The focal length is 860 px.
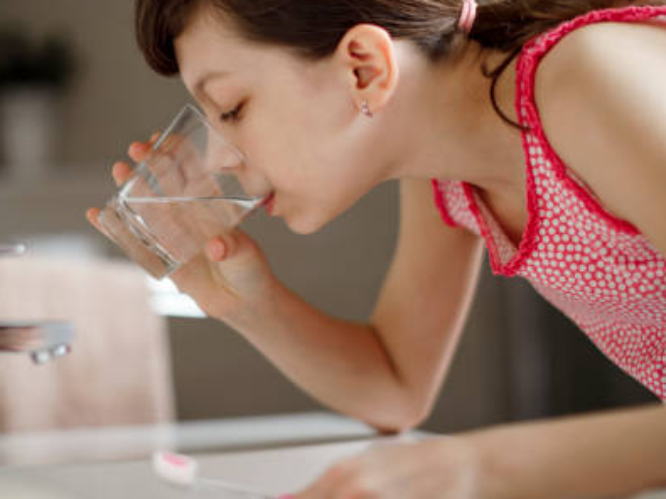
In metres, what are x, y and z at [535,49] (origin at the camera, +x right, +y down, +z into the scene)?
(0.17, -0.16, 0.72)

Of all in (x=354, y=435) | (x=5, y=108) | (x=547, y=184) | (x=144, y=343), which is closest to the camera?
(x=547, y=184)

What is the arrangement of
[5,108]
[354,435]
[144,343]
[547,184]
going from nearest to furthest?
[547,184] < [354,435] < [144,343] < [5,108]

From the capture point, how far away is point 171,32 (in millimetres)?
845

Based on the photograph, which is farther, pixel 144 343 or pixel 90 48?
pixel 90 48

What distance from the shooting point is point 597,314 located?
940mm

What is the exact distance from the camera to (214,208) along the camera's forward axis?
798mm

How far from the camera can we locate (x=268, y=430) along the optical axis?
1402 millimetres

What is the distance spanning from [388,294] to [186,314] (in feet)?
4.51

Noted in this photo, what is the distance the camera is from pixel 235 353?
7.94 ft

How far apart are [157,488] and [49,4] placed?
81.2 inches

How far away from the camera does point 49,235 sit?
238 centimetres

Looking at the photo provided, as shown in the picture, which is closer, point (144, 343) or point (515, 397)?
point (144, 343)

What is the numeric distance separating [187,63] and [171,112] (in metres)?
1.70

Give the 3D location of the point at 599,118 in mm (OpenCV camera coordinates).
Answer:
(179, -88, 592)

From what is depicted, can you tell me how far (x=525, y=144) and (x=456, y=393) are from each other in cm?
191

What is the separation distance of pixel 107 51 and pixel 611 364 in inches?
62.6

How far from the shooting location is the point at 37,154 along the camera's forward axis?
7.80 ft

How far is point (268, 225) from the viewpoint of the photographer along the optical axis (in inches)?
97.2

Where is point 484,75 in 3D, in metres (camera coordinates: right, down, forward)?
(0.15, -0.17, 0.86)

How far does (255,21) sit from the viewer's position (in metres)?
0.77

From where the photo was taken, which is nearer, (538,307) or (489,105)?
(489,105)

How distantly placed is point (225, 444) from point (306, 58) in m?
0.62
